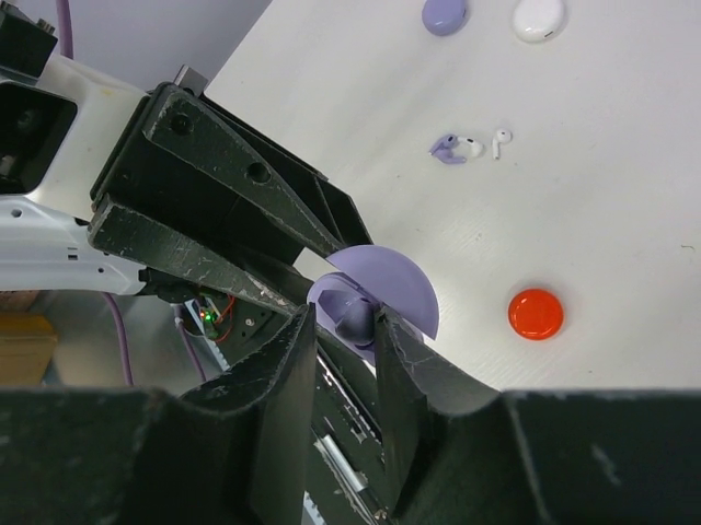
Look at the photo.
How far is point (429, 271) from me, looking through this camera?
about 47 centimeters
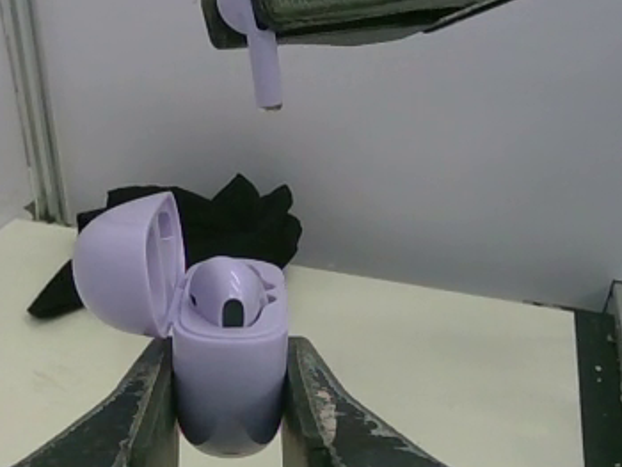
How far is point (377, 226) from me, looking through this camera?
about 85 centimeters
